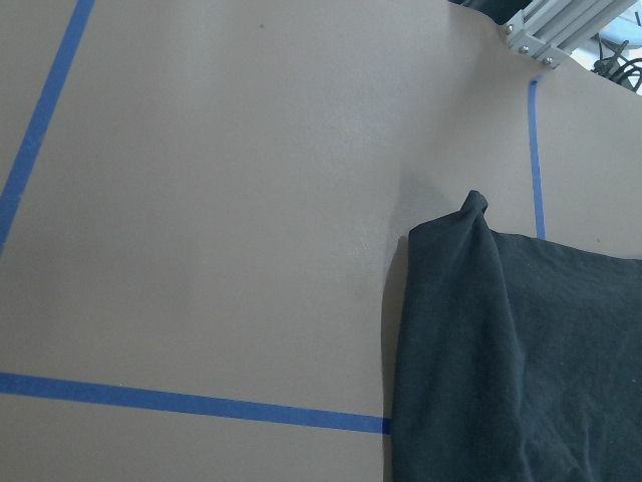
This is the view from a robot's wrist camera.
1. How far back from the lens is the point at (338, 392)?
0.303 m
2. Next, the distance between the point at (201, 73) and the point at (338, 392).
0.242 m
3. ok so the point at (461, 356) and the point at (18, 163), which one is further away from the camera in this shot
the point at (461, 356)
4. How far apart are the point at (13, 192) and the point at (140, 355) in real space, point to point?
0.119 m
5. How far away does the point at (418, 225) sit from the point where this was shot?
0.357 m
